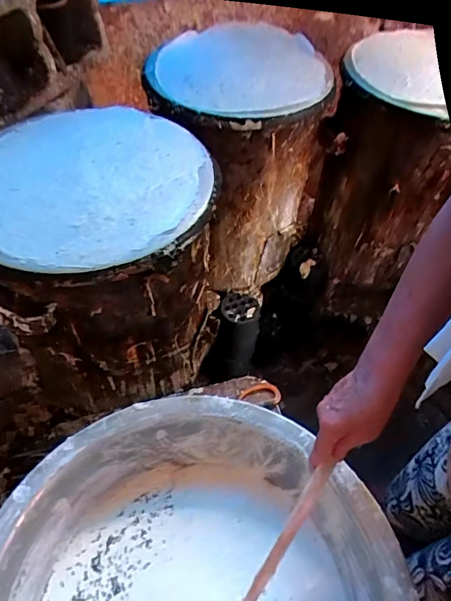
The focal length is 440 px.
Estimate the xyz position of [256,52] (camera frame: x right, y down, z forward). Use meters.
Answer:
(0.068, -0.552, 0.974)

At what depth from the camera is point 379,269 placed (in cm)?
117.1

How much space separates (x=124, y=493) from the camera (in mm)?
680

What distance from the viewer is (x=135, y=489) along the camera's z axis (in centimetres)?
68.7

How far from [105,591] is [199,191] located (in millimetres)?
570

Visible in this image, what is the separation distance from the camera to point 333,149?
0.99 metres

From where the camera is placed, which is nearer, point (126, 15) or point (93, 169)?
point (93, 169)

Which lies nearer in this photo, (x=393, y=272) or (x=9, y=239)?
(x=9, y=239)

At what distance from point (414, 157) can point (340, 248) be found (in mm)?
317

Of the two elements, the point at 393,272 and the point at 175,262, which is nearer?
the point at 175,262

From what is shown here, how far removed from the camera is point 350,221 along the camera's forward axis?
1.11 meters

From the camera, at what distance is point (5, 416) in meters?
0.93

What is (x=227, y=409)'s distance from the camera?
24.69 inches

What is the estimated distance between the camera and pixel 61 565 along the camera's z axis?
0.62 meters

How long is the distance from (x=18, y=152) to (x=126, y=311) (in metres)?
0.29

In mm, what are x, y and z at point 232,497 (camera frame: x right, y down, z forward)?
(11, 302, 673)

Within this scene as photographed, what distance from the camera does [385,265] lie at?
3.780 feet

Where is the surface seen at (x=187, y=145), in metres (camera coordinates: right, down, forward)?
(-0.062, -0.254, 0.717)

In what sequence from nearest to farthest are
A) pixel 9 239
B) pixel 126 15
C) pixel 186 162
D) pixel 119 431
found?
pixel 9 239, pixel 119 431, pixel 186 162, pixel 126 15

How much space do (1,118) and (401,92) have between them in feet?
2.54

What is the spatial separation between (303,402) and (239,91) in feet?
2.89

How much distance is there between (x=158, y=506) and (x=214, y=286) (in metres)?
0.62

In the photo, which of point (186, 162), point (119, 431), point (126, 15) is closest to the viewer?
point (119, 431)
